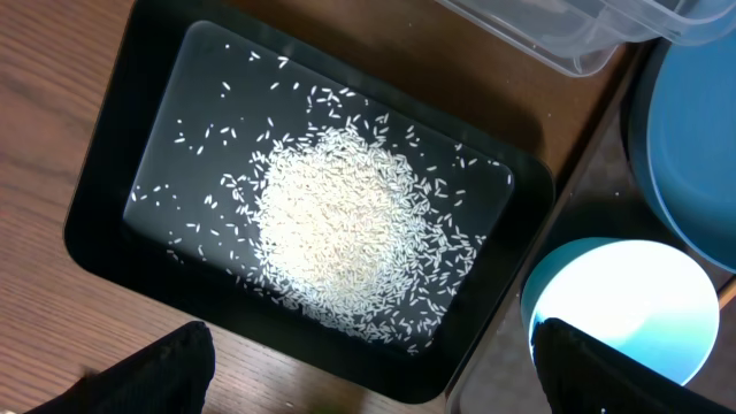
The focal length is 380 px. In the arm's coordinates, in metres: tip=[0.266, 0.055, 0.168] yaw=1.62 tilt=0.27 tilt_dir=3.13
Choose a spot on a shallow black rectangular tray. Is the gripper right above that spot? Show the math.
Shallow black rectangular tray: pixel (106, 247)
Going straight down, the gripper lands at: (366, 211)
Error right in the image ~ -0.181 m
Error up in the image ~ -0.025 m
Image right, in the arm's axes = (cos(yaw), sin(yaw)) = (cos(1.62), sin(1.62)) = (-0.049, 0.999)
Image up, in the arm's axes = (-sin(yaw), cos(yaw)) = (-0.999, -0.049)
Move = error right * image right + error up * image up = -0.181 * (-0.049, 0.999) + (-0.025) * (-0.999, -0.049) = (0.034, -0.180) m
Goal = tip + move = (0.266, 0.055) + (0.034, -0.180) = (0.300, -0.125) m
Distance to move = sqrt(0.034**2 + (-0.180)**2) = 0.183 m
Lined up (within 0.02 m)? 0.183 >= 0.02, so no
